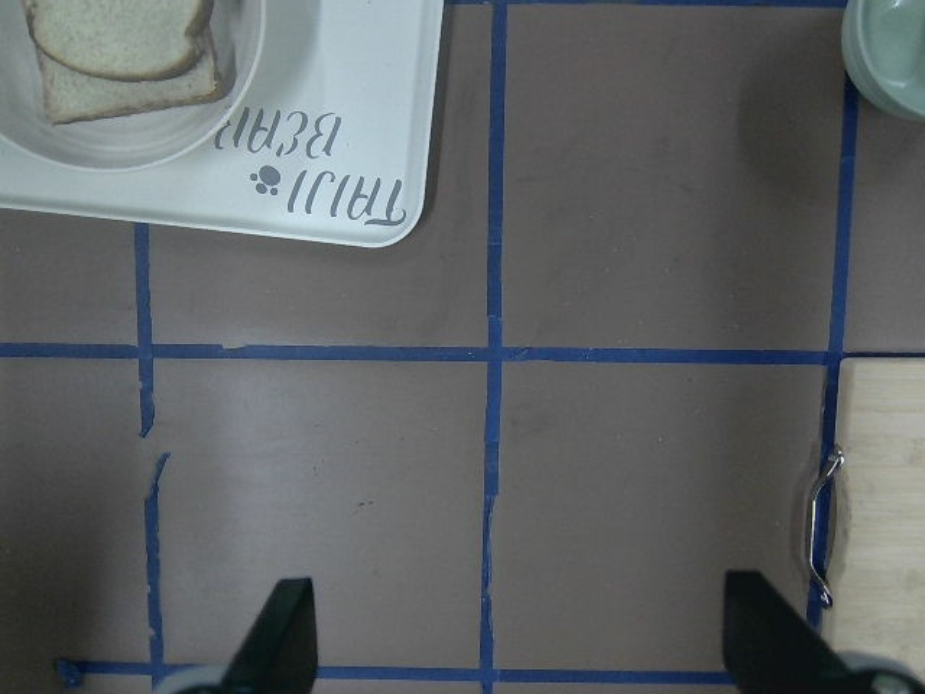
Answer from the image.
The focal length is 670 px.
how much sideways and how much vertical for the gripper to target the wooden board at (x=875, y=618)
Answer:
Right by 27.9 cm; down by 16.4 cm
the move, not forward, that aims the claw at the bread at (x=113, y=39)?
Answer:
Left by 23.7 cm; up by 22.8 cm
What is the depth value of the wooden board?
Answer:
47.5 cm
